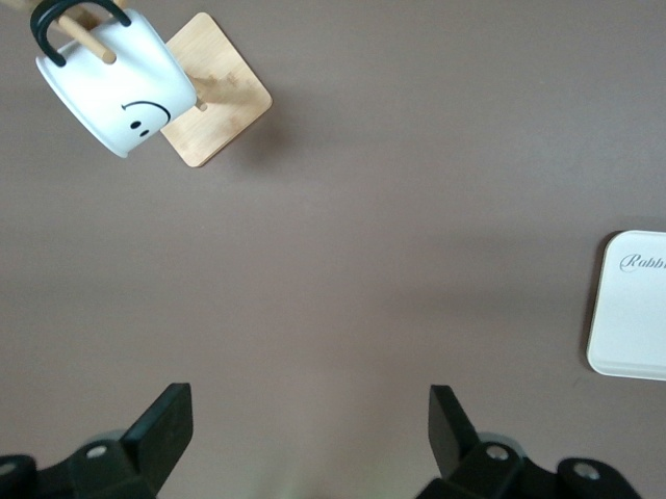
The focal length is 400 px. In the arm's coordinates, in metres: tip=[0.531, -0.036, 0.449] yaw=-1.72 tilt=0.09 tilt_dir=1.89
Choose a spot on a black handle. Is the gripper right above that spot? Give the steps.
Black handle: pixel (40, 21)
Where the gripper would land: (353, 256)
Offset right in the image ≈ -0.200 m
Offset up in the image ≈ 0.212 m
Image right, in the arm's axes = (cos(yaw), sin(yaw)) = (cos(-1.72), sin(-1.72)) = (-0.149, -0.989)
Image up, in the arm's axes = (-sin(yaw), cos(yaw)) = (0.989, -0.149)
Move = offset right * image right + offset up * image up = -0.200 * (-0.149, -0.989) + 0.212 * (0.989, -0.149) = (0.239, 0.166) m
New position = tip + move = (0.531, -0.036) + (0.239, 0.166) = (0.770, 0.130) m
Length of the move = sqrt(0.239^2 + 0.166^2) = 0.291 m
Lined up (within 0.02 m)? 0.291 >= 0.02, so no
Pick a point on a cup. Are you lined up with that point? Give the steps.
Cup: pixel (126, 99)
Where the gripper would land: (353, 256)
Offset right in the image ≈ -0.160 m
Offset up in the image ≈ 0.166 m
Image right, in the arm's axes = (cos(yaw), sin(yaw)) = (cos(-1.72), sin(-1.72)) = (-0.149, -0.989)
Image up, in the arm's axes = (-sin(yaw), cos(yaw)) = (0.989, -0.149)
Move = offset right * image right + offset up * image up = -0.160 * (-0.149, -0.989) + 0.166 * (0.989, -0.149) = (0.188, 0.134) m
New position = tip + move = (0.531, -0.036) + (0.188, 0.134) = (0.719, 0.098) m
Length of the move = sqrt(0.188^2 + 0.134^2) = 0.231 m
Lined up (within 0.02 m)? 0.231 >= 0.02, so no
